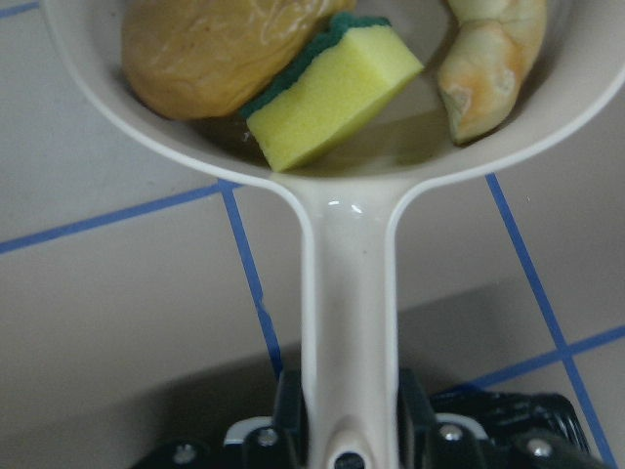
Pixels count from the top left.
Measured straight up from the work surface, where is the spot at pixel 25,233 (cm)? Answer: 0 centimeters
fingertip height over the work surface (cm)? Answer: 23 centimeters
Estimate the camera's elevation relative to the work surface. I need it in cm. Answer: 39 centimeters
